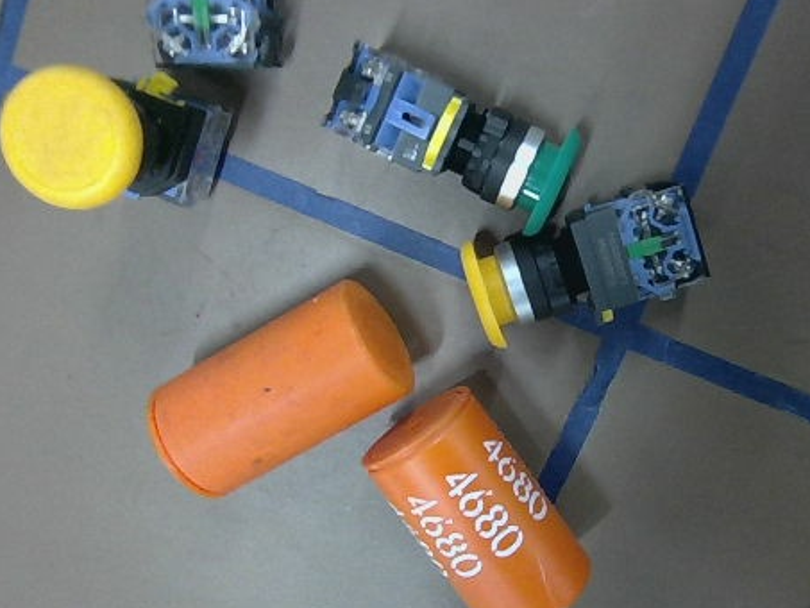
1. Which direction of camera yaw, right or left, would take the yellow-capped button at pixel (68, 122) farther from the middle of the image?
right
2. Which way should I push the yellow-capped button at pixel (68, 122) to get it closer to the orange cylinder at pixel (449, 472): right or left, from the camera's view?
right
